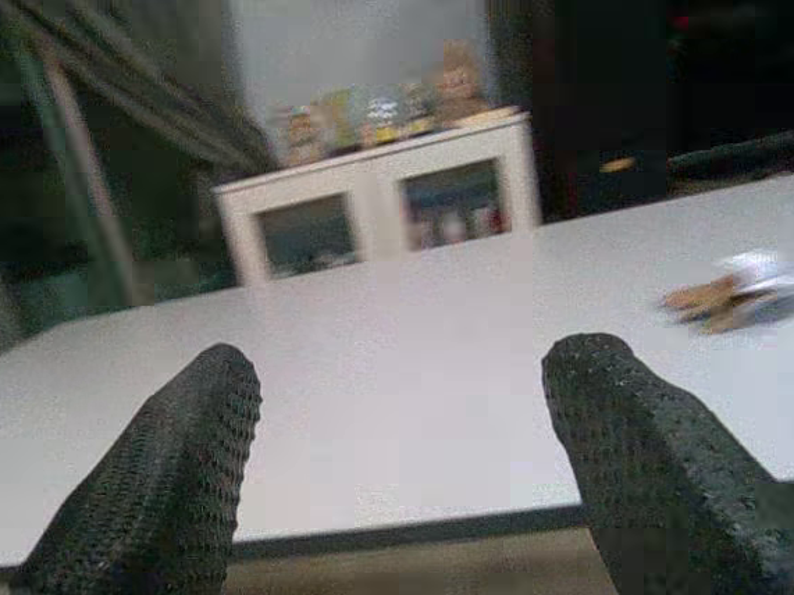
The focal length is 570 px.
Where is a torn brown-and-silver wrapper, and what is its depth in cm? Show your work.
Position in the image: (758, 278)
Edge pixels: (724, 274), (752, 321)
Apparent span = sqrt((752 - 724)**2 + (321 - 274)**2) = 55 px
Real span ~ 4.3 cm
Depth = focal length * real span / apparent span = 570 * 4.3 / 55 = 44.6 cm
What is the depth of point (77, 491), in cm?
6.5
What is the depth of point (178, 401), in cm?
7.9
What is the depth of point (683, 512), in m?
0.064
